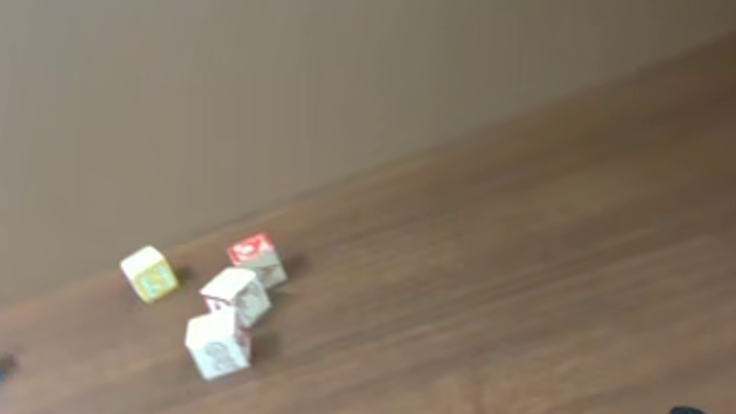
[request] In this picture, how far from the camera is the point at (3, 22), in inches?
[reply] From where the picture was taken, the point at (3, 22) is about 21in away.
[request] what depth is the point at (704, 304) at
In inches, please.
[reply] The distance from the camera to the point at (704, 304) is 15in.
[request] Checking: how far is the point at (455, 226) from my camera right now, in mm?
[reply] The distance from the camera to the point at (455, 226) is 513mm.
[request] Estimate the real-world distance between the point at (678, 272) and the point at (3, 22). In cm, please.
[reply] Measured point to point, the point at (678, 272) and the point at (3, 22) are 51cm apart.
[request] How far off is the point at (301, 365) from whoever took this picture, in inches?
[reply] From the viewpoint of this photo, the point at (301, 365) is 17in away.
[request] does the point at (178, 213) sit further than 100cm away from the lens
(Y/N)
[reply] N.
